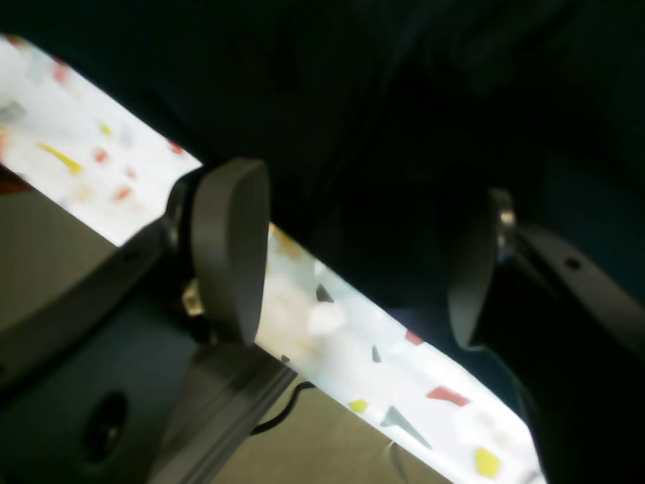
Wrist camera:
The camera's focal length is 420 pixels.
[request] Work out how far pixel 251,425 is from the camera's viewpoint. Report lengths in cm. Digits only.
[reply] 26.7
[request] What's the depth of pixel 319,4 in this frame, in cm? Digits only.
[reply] 14.5
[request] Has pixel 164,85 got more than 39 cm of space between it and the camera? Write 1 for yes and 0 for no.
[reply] 0
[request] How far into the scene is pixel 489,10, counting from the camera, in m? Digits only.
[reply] 0.124
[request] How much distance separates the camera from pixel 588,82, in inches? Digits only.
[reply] 4.8
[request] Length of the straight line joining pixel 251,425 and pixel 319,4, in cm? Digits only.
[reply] 23.6
